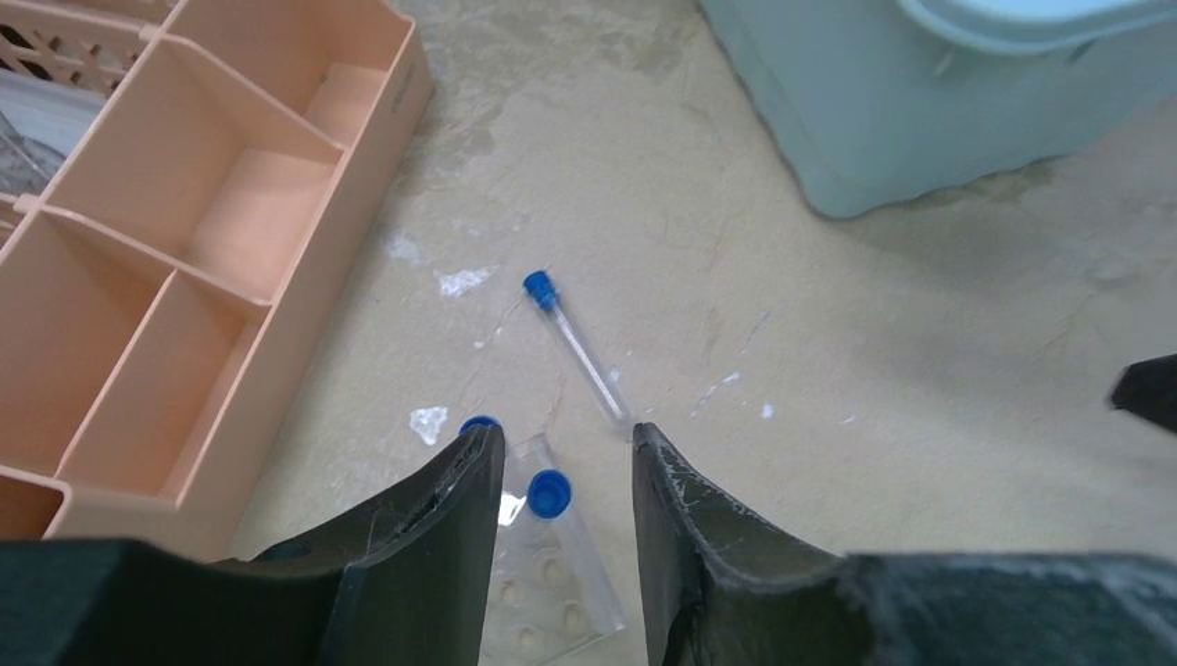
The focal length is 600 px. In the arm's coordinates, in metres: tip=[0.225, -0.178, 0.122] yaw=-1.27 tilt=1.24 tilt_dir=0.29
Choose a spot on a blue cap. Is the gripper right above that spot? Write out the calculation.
Blue cap: pixel (550, 491)
Spot straight below the gripper: (567, 505)
Gap right in the picture ≈ -0.005 m
Gap up in the picture ≈ -0.009 m (measured parallel to the ground, though from here the point appears above the landing spot)
Picture right, in the arm's axes = (cos(yaw), sin(yaw)) = (cos(-1.27), sin(-1.27)) = (0.296, -0.955)
Picture up, in the arm's axes = (-sin(yaw), cos(yaw)) = (0.955, 0.296)
Move = gap right · picture right + gap up · picture up = -0.005 · (0.296, -0.955) + (-0.009) · (0.955, 0.296) = (-0.010, 0.002) m
New position = tip + move = (0.225, -0.178) + (-0.010, 0.002) = (0.215, -0.176) m
Length of the move = √((-0.010)² + 0.002²) = 0.010 m
Lined up (within 0.02 m)? 0.010 < 0.02, so yes
